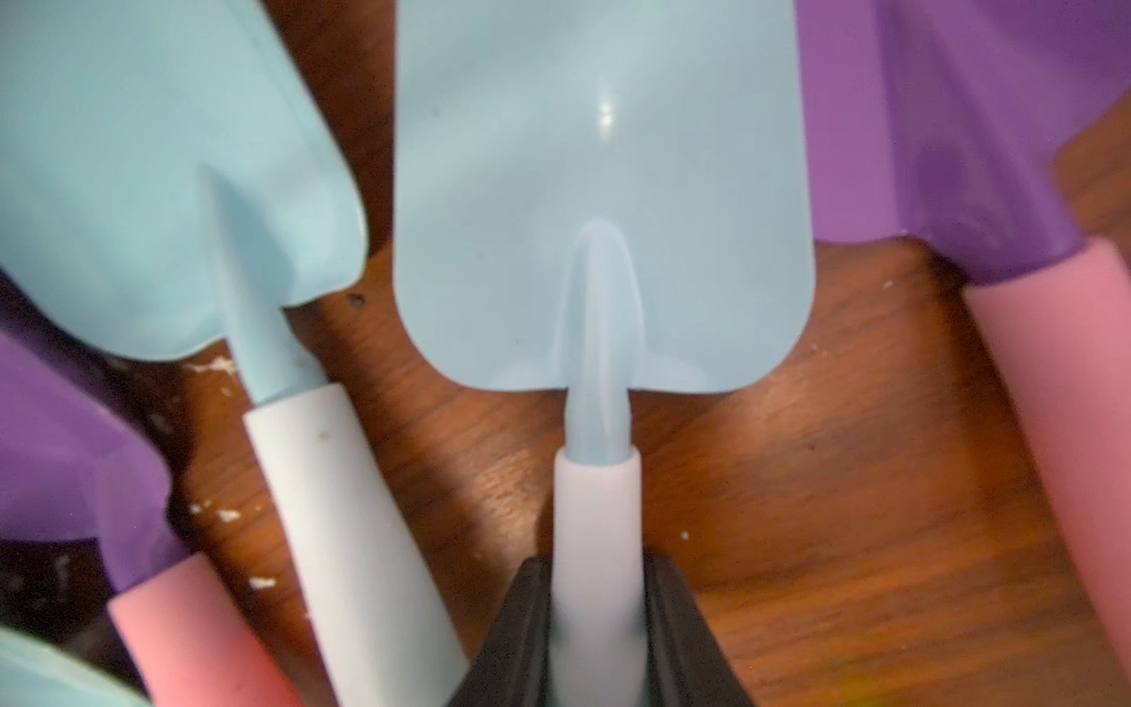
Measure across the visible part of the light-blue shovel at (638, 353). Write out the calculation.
True span ≈ 7.4 cm
Opposite edges: (422, 353), (786, 353)
Span in pixels = 786 - 422 = 364 px
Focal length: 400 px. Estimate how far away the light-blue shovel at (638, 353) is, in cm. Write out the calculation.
Depth = focal length * true span / span in pixels = 400 * 7.4 / 364 = 8.1 cm
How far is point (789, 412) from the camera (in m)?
0.086
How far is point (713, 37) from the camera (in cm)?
7.1
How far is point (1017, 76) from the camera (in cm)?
6.8
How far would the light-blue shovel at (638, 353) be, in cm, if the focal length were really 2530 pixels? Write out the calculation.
Depth = focal length * true span / span in pixels = 2530 * 7.4 / 364 = 51.4 cm
